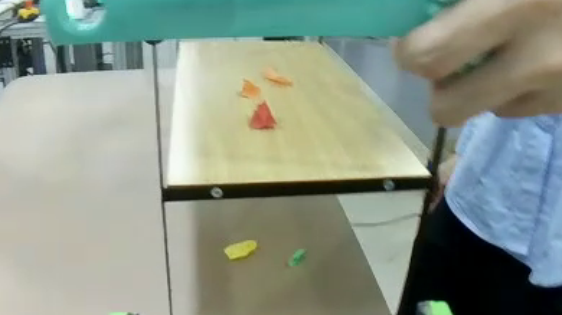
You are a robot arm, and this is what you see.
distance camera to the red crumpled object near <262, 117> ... 46.3 centimetres
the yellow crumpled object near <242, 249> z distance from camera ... 55.5 centimetres
